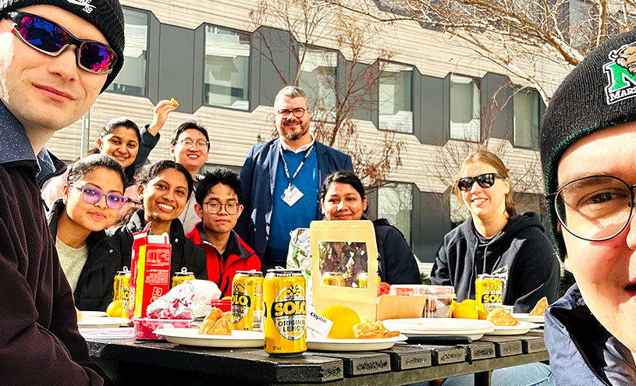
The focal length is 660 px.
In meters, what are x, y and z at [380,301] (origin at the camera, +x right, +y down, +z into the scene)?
(0.30, 0.52, 3.12)

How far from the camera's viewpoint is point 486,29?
28.8 ft

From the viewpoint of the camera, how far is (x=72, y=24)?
232 cm

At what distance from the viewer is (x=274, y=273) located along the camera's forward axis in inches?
83.8

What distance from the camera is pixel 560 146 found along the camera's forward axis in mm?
1240

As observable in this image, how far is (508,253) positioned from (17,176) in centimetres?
317

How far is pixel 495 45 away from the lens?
13178 millimetres

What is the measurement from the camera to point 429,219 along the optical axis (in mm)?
17844

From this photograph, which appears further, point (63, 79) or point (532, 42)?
point (532, 42)

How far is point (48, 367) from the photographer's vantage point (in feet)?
5.89

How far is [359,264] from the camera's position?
8.95 feet

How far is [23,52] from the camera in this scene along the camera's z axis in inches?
87.2

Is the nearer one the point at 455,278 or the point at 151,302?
the point at 151,302

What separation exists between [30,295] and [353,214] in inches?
130

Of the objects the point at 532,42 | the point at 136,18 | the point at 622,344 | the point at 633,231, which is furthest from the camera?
the point at 136,18

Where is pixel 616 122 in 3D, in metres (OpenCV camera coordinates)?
(0.53, -0.12, 1.14)

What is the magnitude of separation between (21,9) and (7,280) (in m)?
0.99

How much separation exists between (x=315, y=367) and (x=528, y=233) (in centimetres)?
277

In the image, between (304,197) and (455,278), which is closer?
(455,278)

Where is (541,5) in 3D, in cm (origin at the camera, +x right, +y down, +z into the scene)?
(305, -256, 882)

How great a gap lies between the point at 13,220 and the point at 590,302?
5.17 feet

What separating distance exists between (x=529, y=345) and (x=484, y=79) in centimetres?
1683

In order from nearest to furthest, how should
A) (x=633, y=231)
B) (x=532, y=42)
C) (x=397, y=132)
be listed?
(x=633, y=231) < (x=532, y=42) < (x=397, y=132)
